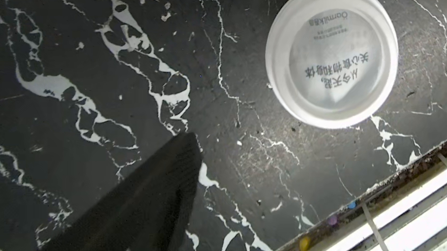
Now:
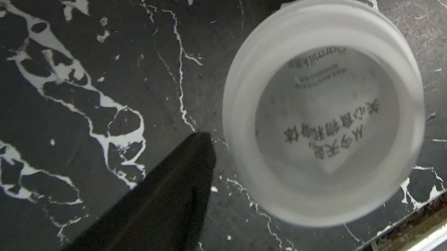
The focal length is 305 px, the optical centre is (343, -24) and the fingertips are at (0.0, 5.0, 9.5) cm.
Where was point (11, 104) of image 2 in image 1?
[94, 65]
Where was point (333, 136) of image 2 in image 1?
[338, 73]
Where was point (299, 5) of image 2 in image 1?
out of view
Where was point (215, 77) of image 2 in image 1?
[246, 51]
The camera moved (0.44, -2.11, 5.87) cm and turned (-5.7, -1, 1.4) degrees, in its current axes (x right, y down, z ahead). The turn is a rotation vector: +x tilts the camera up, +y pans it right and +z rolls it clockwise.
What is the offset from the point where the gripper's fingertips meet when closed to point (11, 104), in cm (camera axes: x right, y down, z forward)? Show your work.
Same point in image 1: (94, 65)
Lens distortion: small
Corrected for the turn = (94, 65) rotated by (5.7, 1, -1.4) degrees = (110, 38)
Shift in x = 110 - 11 = 99 px
Pixels from centre = 110 - 343 = -233 px
Depth = (focal length * move right - pixels from centre * move ahead) / shift = (305 * 0.44 - (-233) * 5.87) / 99 = (134.2 - (-1367.71)) / 99 = 1501.91 / 99 = 15.2 cm
Right of the camera: about -16.6 cm
Down from the camera: about 6.0 cm
Offset = (right, down, depth) - fingertips = (-16.6, 6.0, 15.2) - (0.0, 5.0, 9.5) = (-16.6, 1.0, 5.7) cm
Would the fingertips close on that exact spot? no
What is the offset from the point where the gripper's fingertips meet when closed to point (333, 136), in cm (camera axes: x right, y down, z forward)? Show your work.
Same point in image 1: (338, 73)
Lens distortion: small
Corrected for the turn = (338, 73) rotated by (5.7, 1, -1.4) degrees = (345, 41)
Shift in y = 41 - 136 = -95 px
Pixels from centre = 41 - (-24) = 65 px
Depth = (focal length * move down - pixels from centre * move ahead) / shift = (305 * (-2.11) - 65 * 5.87) / (-95) = (-643.55 - 381.55) / (-95) = -1025.1 / (-95) = 10.8 cm
Right of the camera: about -0.3 cm
Down from the camera: about 5.3 cm
Offset = (right, down, depth) - fingertips = (-0.3, 5.3, 10.8) - (0.0, 5.0, 9.5) = (-0.3, 0.3, 1.3) cm
Would the fingertips close on that exact spot? maybe
